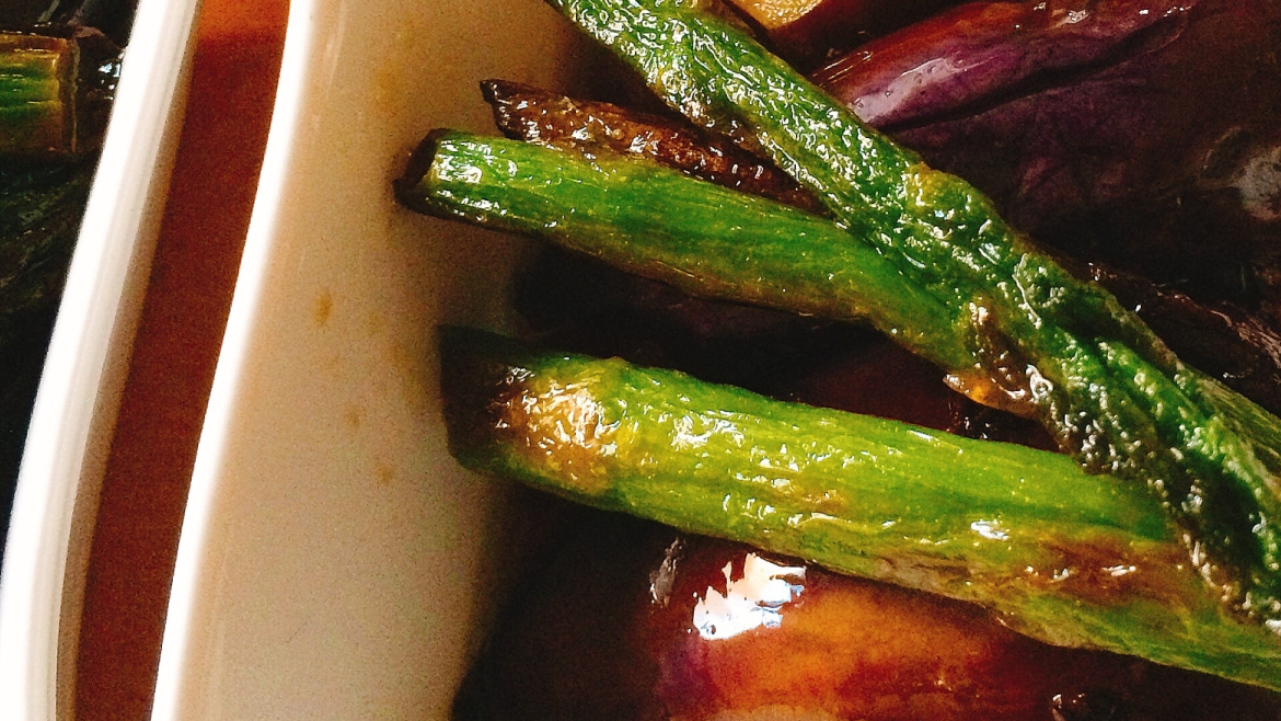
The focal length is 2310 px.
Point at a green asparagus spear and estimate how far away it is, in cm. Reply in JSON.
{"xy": [677, 231], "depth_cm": 17.5}
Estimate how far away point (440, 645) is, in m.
0.190
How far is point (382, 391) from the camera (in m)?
0.183
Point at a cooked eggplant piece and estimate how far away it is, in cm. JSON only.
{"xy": [876, 705], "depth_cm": 16.7}
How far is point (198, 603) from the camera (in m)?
0.163
